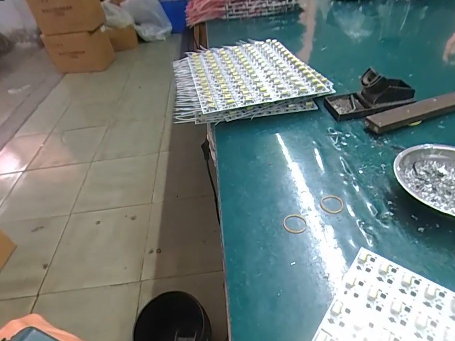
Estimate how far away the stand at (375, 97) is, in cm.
52.6
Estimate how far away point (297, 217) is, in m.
0.370
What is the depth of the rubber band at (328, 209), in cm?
39.1
